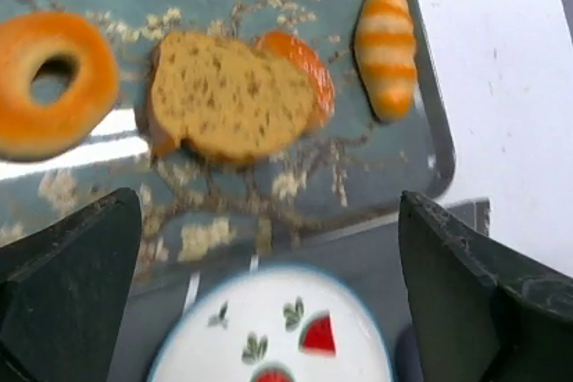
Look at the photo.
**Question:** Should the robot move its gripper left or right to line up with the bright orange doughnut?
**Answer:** left

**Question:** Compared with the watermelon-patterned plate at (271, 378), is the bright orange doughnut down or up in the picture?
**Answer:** up

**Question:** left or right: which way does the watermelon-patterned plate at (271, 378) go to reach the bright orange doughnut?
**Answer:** left

